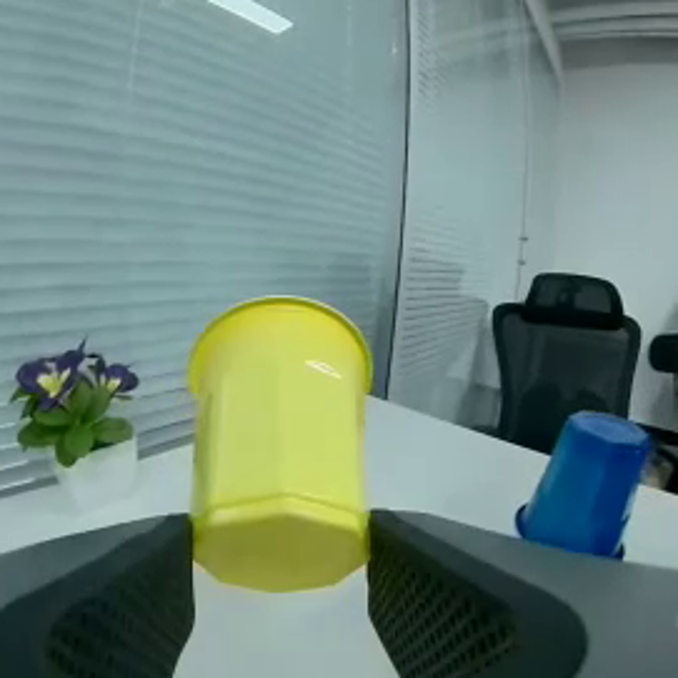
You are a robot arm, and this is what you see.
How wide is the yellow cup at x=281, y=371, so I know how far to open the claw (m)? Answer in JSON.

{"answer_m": 0.047}

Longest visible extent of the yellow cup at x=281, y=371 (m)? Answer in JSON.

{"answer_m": 0.089}

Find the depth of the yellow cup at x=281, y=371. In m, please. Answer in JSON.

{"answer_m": 0.110}

